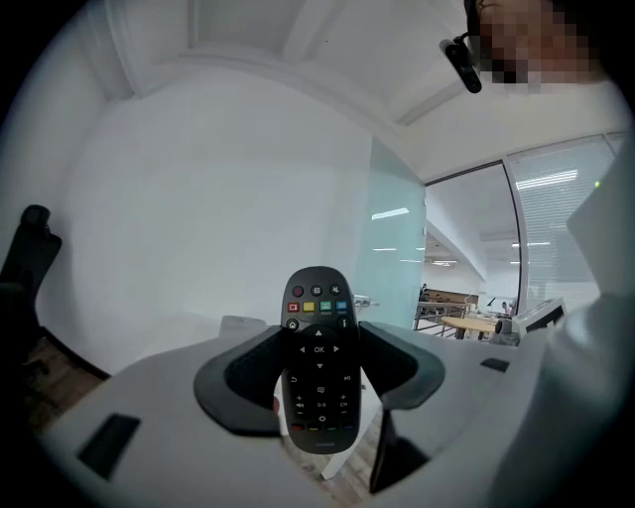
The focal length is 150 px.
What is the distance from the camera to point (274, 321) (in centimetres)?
79.3

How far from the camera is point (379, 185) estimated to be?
1.10 m

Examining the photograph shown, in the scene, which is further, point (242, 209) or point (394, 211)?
point (394, 211)

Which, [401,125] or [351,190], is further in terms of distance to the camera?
[401,125]

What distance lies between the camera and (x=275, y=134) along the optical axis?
0.80 metres

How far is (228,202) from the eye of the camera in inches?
27.47

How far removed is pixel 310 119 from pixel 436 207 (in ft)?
7.33

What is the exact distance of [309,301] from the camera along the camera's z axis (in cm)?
10.2

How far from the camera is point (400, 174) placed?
4.036 ft

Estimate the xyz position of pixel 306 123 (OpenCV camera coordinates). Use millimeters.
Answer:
(-92, -944, 884)

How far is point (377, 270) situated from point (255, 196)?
0.96 metres

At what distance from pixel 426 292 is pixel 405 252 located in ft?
20.92

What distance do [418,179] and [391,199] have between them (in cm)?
62.7

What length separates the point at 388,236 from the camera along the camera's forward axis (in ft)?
3.71

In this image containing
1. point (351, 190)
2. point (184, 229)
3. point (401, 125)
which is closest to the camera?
point (184, 229)

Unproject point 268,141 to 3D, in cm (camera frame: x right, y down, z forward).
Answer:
(-31.3, -69.8, 77.9)

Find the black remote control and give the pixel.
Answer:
(318, 357)

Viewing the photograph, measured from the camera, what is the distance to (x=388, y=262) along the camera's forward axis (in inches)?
44.41
